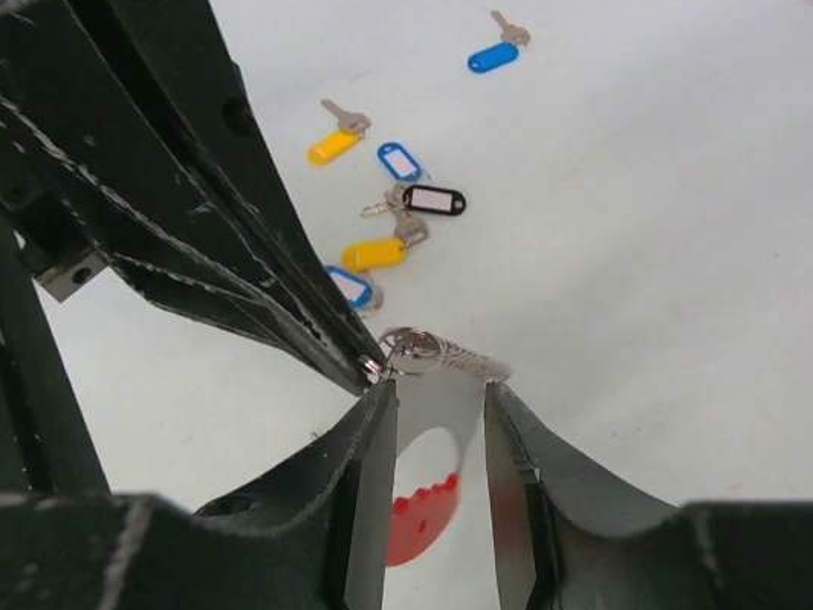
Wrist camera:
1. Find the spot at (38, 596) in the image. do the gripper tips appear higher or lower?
Higher
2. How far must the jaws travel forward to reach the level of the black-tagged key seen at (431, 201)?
27.9 cm
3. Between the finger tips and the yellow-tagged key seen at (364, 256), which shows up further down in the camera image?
The finger tips
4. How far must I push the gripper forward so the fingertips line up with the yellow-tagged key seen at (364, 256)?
23.5 cm
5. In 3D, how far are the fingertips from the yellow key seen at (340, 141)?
39.1 cm
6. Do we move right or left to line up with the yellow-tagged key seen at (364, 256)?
Left
